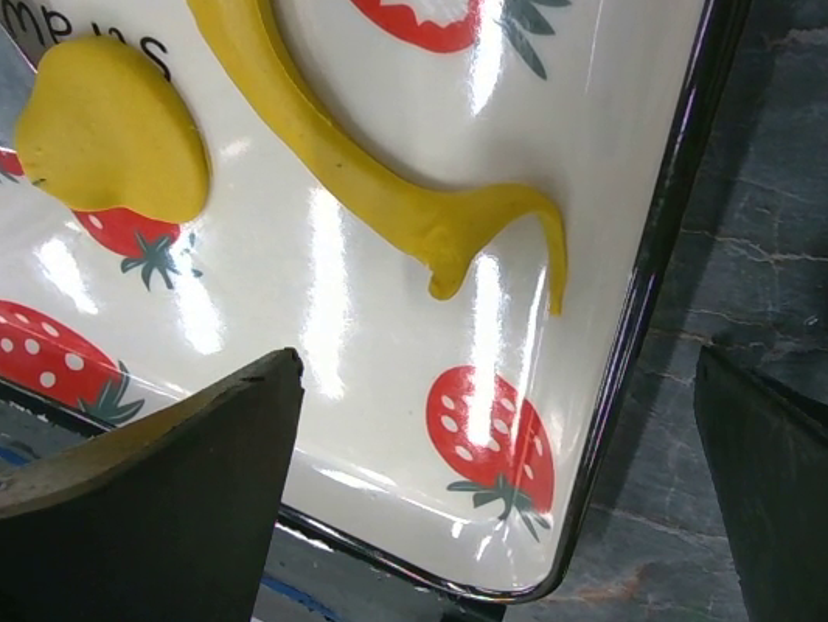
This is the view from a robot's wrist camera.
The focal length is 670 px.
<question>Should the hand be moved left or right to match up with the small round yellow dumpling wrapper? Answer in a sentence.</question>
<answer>Horizontally, the small round yellow dumpling wrapper is offset from the gripper to the left.</answer>
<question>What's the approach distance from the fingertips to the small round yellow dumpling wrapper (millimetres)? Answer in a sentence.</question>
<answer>Looking down the gripper's axis, the fingertips are behind the small round yellow dumpling wrapper by 58 millimeters.</answer>
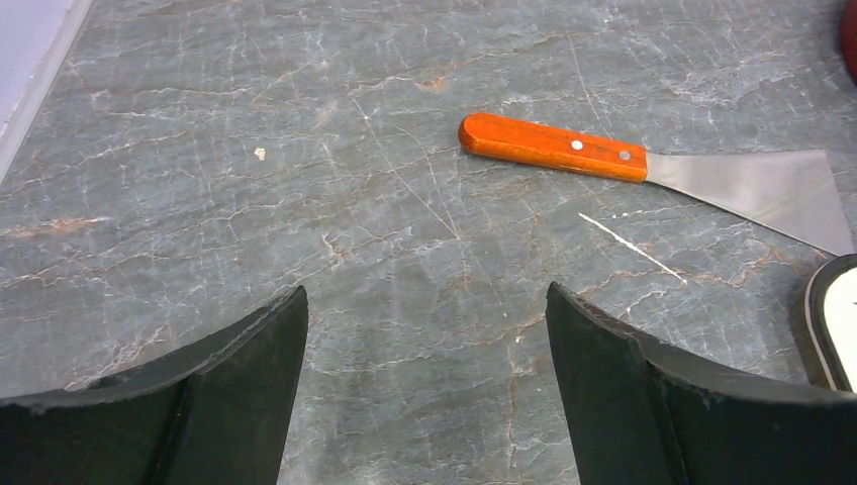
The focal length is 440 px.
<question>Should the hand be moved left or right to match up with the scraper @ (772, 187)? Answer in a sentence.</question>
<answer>Horizontally, the scraper @ (772, 187) is offset from the gripper to the right.</answer>
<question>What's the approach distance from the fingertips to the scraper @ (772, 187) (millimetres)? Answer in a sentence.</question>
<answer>Looking down the gripper's axis, the fingertips are behind the scraper @ (772, 187) by 119 millimeters.</answer>
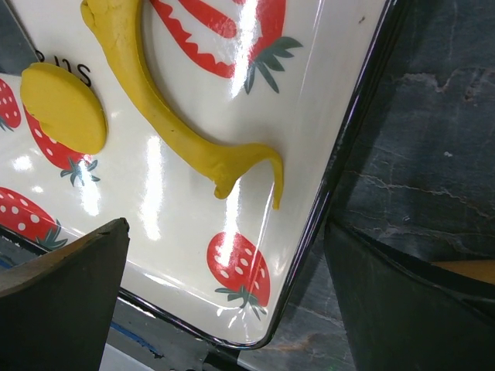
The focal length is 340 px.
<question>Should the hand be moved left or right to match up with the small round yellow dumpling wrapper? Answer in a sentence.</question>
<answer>Horizontally, the small round yellow dumpling wrapper is offset from the gripper to the left.</answer>
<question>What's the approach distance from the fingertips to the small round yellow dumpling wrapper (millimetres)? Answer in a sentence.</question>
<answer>Looking down the gripper's axis, the fingertips are behind the small round yellow dumpling wrapper by 61 millimeters.</answer>
